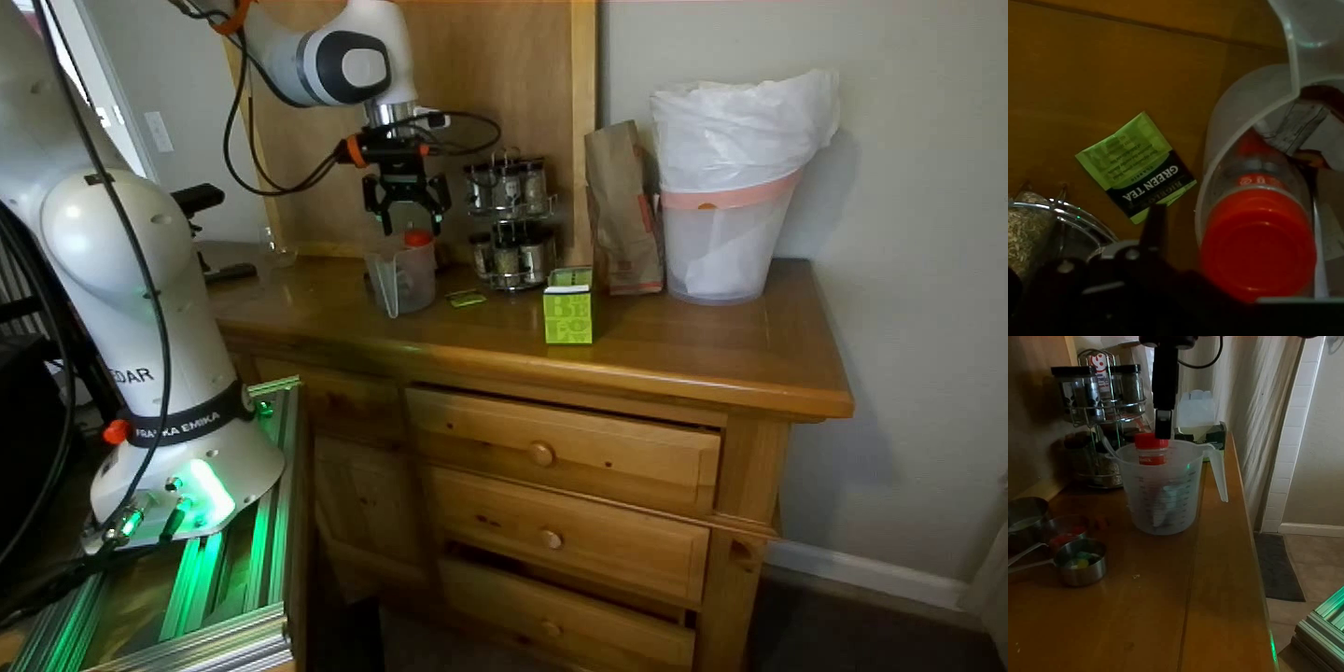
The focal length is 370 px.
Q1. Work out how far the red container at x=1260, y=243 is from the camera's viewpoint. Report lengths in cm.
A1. About 16.4cm

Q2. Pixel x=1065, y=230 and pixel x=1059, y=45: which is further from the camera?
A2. Pixel x=1065, y=230

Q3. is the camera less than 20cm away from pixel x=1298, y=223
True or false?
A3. True

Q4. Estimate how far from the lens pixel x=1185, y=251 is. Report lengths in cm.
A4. About 33.8cm

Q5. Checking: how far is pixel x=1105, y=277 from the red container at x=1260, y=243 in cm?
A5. About 7.7cm

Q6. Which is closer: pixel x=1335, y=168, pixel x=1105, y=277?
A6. Pixel x=1105, y=277

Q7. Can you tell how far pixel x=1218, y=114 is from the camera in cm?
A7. About 25.0cm

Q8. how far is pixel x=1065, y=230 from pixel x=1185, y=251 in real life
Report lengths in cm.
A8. About 10.6cm

